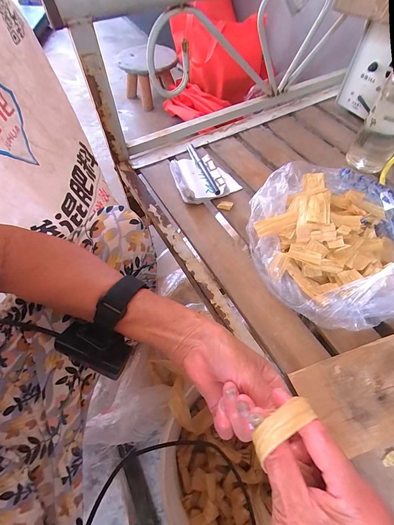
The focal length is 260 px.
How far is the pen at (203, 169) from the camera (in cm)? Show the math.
Edge pixels: (187, 145), (219, 194)
True size across the line of sight ≈ 10.4 cm
Size in pixels = √((219 − 187)² + (194 − 145)²) = 59 px
Distance = focal length × true size / size in pixels = 260 × 10.4 / 59 = 45.8 cm
